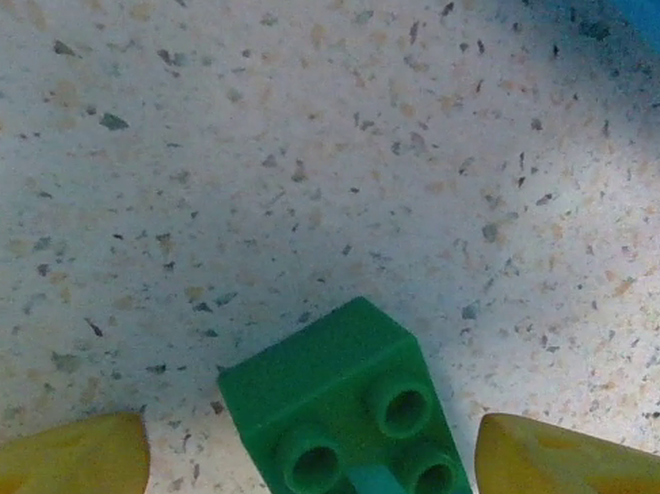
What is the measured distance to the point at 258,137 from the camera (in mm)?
86

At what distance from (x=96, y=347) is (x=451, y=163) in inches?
2.80

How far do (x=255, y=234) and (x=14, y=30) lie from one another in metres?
0.046

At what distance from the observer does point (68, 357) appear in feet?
0.270

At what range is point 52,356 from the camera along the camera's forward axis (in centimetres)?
8.1

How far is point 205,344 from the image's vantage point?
3.58 inches

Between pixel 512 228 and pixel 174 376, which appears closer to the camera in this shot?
pixel 174 376

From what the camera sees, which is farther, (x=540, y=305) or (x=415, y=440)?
(x=540, y=305)

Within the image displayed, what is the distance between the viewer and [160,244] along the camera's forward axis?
3.29 inches

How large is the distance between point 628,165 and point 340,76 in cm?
7.1

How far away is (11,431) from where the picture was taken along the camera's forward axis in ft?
0.268

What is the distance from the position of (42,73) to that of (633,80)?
112 mm

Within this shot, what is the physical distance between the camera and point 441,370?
0.113 meters

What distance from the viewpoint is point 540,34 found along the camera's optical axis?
0.333 ft

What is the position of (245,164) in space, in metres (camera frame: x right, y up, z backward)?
(-0.014, 0.014, -0.086)

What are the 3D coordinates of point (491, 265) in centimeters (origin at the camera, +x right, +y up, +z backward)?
(3.3, -0.4, -11.1)

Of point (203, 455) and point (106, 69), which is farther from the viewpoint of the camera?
point (203, 455)
